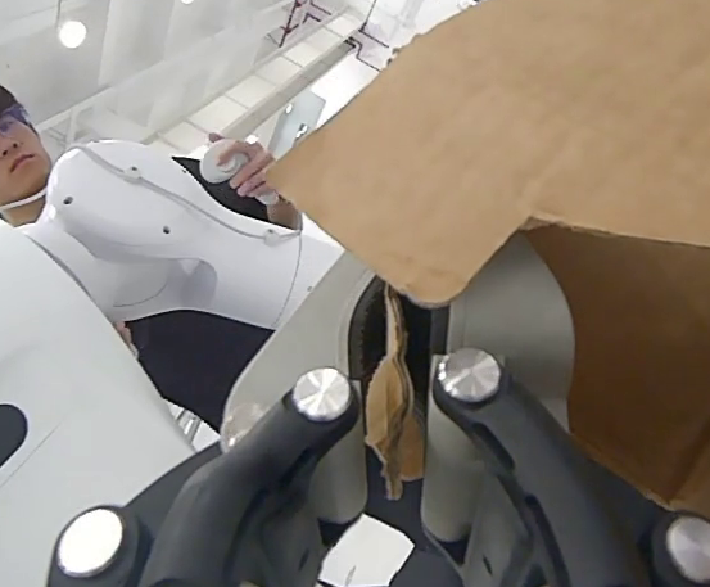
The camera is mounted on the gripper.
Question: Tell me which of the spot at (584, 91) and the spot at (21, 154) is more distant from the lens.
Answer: The farther one is the spot at (21, 154).

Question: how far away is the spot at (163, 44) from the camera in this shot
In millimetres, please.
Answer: Close to 5497 mm.

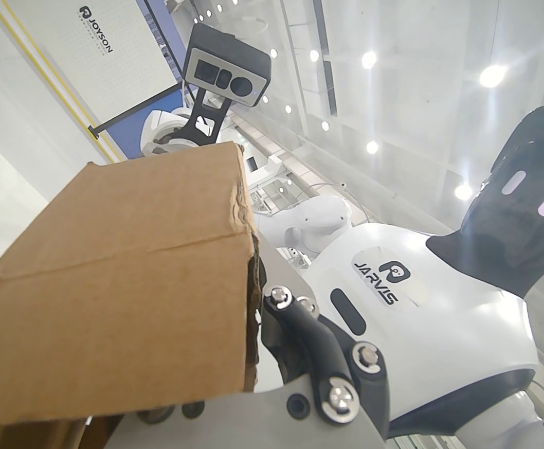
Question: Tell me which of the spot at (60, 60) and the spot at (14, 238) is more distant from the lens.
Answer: The farther one is the spot at (60, 60).

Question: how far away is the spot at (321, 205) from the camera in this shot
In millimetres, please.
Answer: Close to 510 mm.

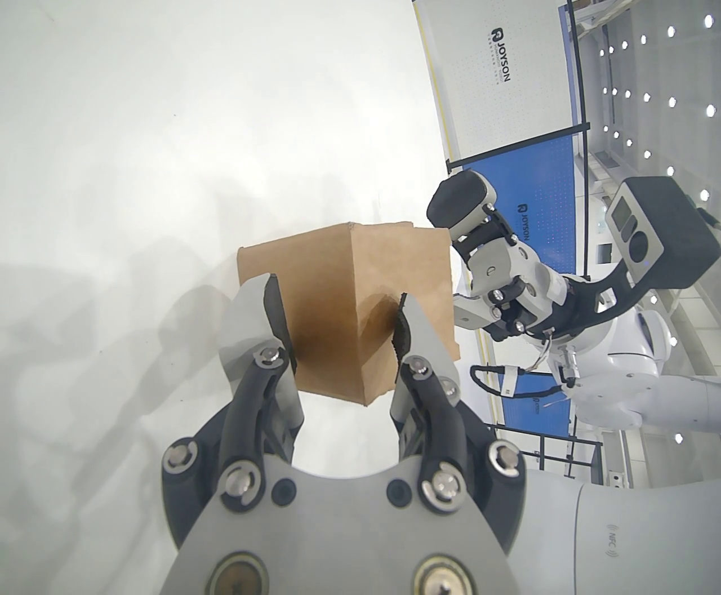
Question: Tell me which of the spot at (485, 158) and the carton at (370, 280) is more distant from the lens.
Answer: The farther one is the spot at (485, 158).

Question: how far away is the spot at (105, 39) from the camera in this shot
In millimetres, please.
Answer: Close to 102 mm.

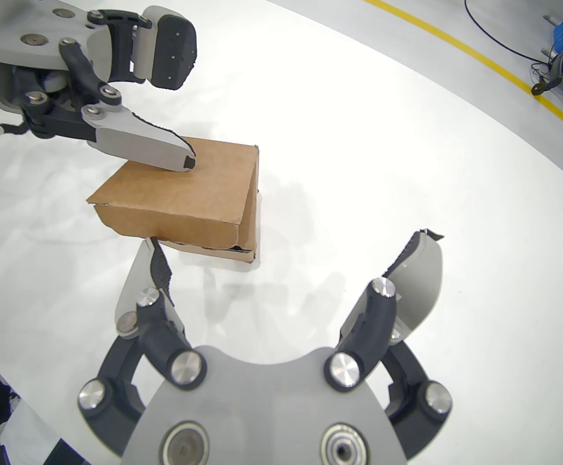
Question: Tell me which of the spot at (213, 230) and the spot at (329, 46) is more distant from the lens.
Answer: The farther one is the spot at (329, 46).

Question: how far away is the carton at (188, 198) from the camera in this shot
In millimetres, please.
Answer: Close to 112 mm.

